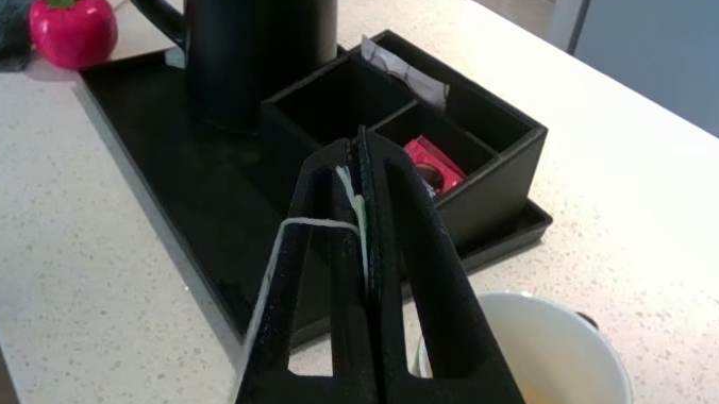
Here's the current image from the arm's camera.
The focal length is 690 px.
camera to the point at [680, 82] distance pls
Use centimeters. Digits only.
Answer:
169.3
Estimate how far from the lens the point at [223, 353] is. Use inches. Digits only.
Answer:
16.0
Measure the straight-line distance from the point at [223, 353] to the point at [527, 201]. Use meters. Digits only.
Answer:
0.243
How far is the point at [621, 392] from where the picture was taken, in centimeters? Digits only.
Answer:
30.2
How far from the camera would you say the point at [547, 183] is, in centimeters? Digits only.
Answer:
56.2
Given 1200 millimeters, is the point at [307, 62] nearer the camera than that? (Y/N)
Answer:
Y
